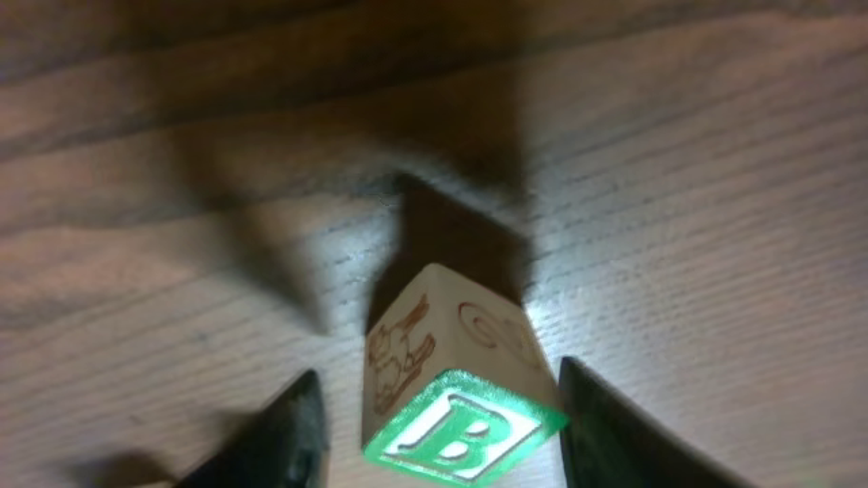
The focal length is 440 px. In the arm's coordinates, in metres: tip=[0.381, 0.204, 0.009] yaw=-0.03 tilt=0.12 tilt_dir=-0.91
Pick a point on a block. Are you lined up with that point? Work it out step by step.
Block: pixel (459, 405)
Where the gripper would land: (428, 403)
Gap right in the image: about 0.006 m
Gap up in the image: about 0.010 m
Image right, in the arm's axes = (cos(yaw), sin(yaw)) = (cos(-0.03), sin(-0.03)) = (1.000, -0.030)
Image up, in the arm's axes = (-sin(yaw), cos(yaw)) = (0.030, 1.000)
Move = gap right * image right + gap up * image up = 0.006 * (1.000, -0.030) + 0.010 * (0.030, 1.000) = (0.006, 0.010) m
Target = tip + move = (0.381, 0.204) + (0.006, 0.010) = (0.387, 0.214) m
Length of the move = sqrt(0.006^2 + 0.010^2) = 0.012 m
Lined up (within 0.02 m)? 0.012 < 0.02, so yes
